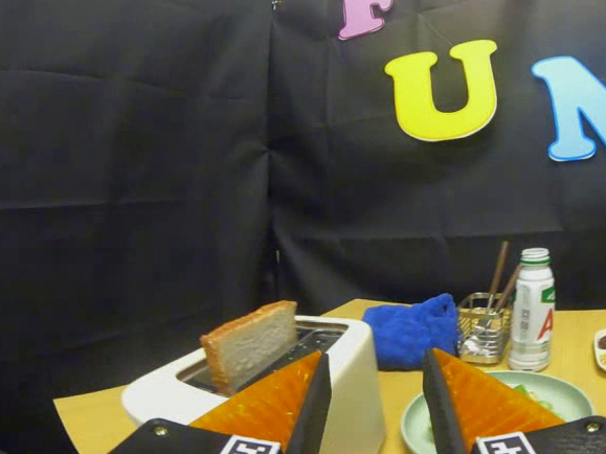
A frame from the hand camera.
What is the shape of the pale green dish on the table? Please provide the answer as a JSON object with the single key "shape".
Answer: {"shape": "round"}
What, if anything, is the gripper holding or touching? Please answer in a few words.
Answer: Nothing visible
If you stretched a string from the spot at (x=321, y=148) straight to the pale green round plate located at (x=561, y=394), how long would it be?
Answer: 96 centimetres
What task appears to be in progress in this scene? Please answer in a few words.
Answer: Toasting bread
depth check: the spot located at (x=536, y=259) beyond the spot at (x=321, y=148)? Yes or no?
Answer: no
The white two-slot toaster located at (x=355, y=415) or the pale green round plate located at (x=561, y=394), farther from camera?
Answer: the pale green round plate
